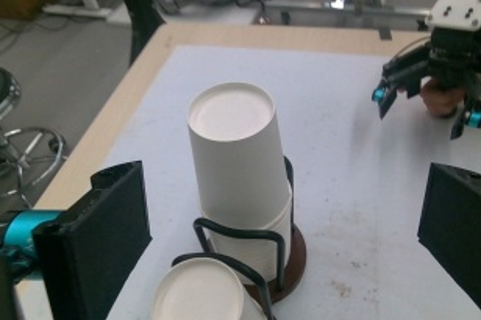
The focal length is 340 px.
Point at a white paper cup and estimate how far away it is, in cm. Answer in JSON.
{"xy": [233, 125], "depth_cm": 20.7}
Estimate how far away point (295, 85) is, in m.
0.538
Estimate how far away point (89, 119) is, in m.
1.512
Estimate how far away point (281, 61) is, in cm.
57.9
